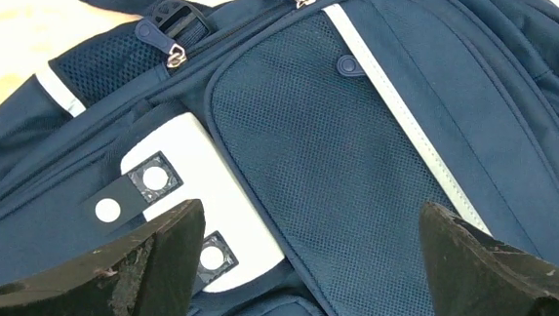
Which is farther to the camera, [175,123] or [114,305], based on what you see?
[175,123]

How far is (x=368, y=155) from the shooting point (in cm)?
24.8

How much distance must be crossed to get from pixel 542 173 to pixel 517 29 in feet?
0.301

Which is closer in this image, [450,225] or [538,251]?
[450,225]

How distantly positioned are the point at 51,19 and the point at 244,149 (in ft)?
0.670

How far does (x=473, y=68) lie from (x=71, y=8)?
297 millimetres

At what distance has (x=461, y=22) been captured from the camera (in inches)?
10.08

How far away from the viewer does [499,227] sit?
0.246m

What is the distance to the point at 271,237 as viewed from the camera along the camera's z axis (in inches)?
10.04

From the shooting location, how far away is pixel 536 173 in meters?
0.241

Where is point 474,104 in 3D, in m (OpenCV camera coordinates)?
(0.117, -0.032, 0.244)

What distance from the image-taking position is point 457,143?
0.246m

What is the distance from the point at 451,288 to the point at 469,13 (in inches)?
8.24

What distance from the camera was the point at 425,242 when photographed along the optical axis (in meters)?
0.136

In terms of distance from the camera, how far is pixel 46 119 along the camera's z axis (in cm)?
26.8

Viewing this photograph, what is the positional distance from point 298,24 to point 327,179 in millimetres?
94

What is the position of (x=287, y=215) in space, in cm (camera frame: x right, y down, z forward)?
(0.5, 3.4, 25.0)

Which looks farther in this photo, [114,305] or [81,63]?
[81,63]

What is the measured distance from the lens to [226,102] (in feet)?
0.825

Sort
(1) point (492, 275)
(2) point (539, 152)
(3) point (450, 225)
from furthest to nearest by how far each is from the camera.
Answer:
(2) point (539, 152)
(3) point (450, 225)
(1) point (492, 275)

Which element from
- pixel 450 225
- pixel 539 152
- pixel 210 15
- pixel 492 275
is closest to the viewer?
pixel 492 275

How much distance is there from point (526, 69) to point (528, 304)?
9.40 inches

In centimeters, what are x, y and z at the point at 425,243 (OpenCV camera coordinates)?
(4.8, 2.8, 13.6)
